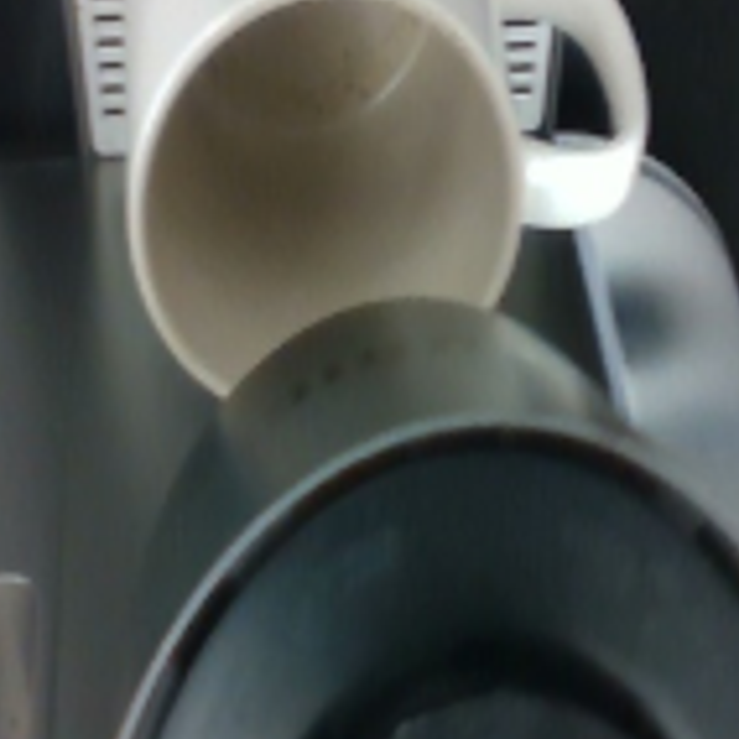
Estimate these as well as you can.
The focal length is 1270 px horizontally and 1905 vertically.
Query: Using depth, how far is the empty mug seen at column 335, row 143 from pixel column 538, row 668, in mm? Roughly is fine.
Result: 240 mm.
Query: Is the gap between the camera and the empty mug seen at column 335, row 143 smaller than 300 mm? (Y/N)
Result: N.
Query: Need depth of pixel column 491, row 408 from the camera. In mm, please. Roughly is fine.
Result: 162 mm.
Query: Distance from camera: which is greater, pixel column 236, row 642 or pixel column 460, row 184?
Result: Pixel column 460, row 184.
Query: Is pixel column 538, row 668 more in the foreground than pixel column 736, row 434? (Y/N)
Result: Y.
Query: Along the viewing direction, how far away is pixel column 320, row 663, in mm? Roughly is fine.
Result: 158 mm.
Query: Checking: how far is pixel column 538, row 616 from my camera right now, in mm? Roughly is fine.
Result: 160 mm.
